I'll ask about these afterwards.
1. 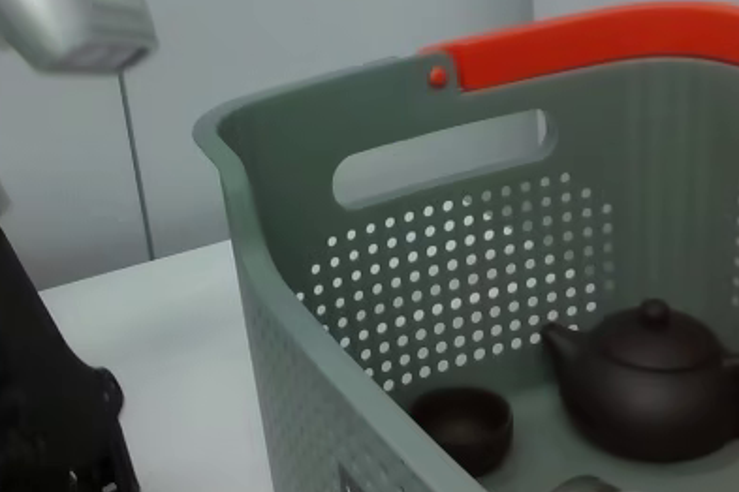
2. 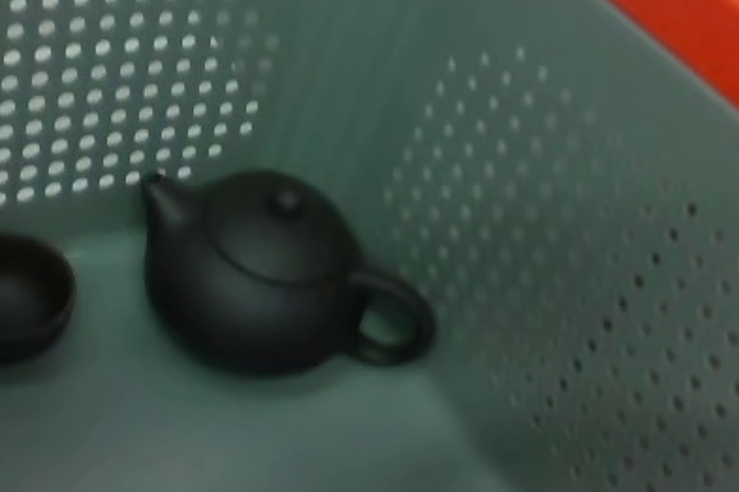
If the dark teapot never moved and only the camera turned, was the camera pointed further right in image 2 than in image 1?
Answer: yes
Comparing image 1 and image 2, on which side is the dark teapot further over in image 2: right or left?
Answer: left
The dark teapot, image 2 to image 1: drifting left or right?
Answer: right
